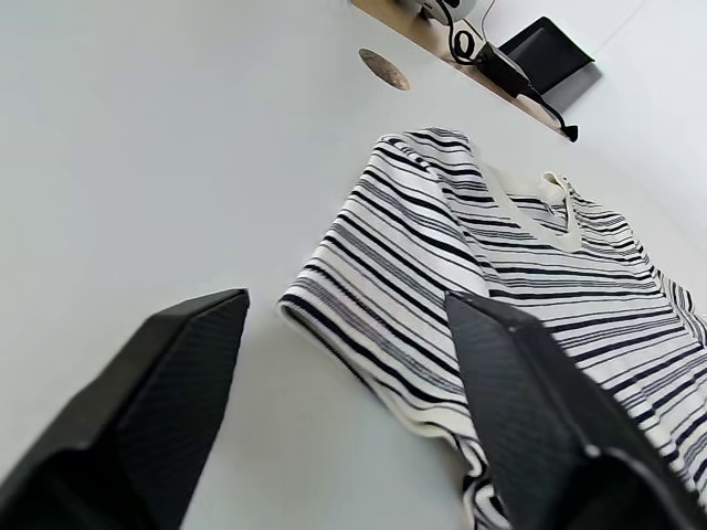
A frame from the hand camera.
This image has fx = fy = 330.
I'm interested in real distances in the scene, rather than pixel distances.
Between pixel (346, 332) and pixel (231, 444), how far is it?
0.051 m
Where along the depth axis is pixel (346, 332), counting from the camera?
0.119 m
the depth at pixel (488, 197)?
0.239 m
What depth does the camera see pixel (231, 444) at?
0.082 m
Has pixel (457, 446) got more than 0.083 m of space between it and the camera? Reply YES or NO.
YES
